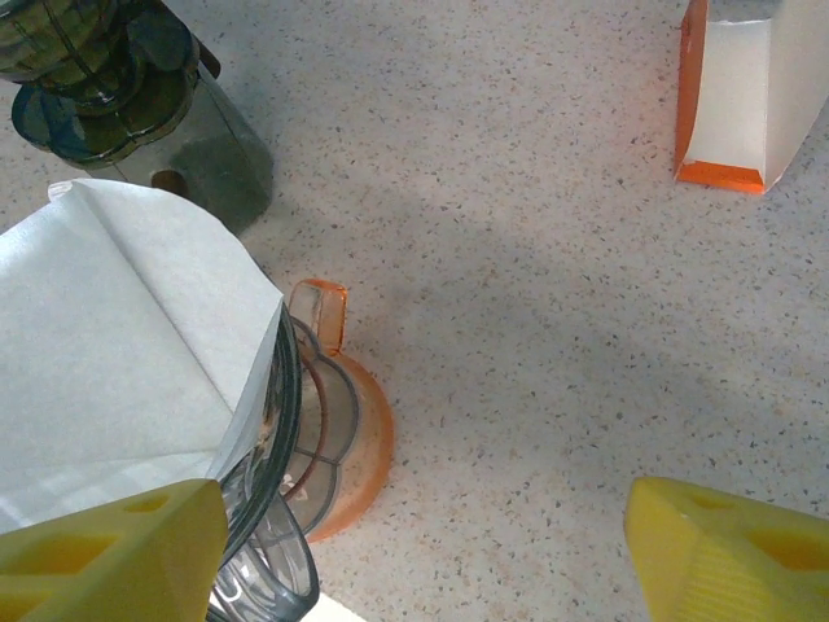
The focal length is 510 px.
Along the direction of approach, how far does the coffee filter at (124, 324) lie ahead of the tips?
0.066 m

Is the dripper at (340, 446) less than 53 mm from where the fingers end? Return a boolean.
false

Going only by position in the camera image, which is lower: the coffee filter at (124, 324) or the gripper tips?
the gripper tips

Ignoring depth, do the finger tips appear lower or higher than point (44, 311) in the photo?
lower

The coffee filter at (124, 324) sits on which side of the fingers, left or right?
left

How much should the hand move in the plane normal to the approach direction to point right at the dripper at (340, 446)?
0.032 m to the left / 0.062 m down

